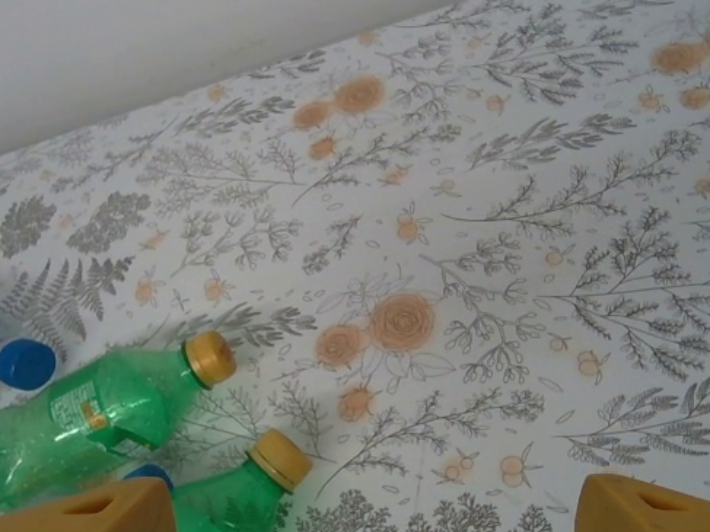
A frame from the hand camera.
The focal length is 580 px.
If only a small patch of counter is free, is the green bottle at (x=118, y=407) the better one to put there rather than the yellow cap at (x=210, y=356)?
no
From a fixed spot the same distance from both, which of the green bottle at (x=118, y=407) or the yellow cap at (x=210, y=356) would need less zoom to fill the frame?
the green bottle
